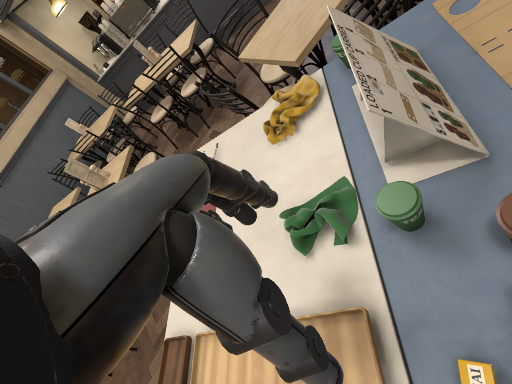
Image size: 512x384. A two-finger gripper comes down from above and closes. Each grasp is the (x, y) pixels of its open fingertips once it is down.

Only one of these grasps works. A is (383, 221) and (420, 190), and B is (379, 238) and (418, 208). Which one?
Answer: A

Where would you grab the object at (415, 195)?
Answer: [[381, 219], [422, 191]]

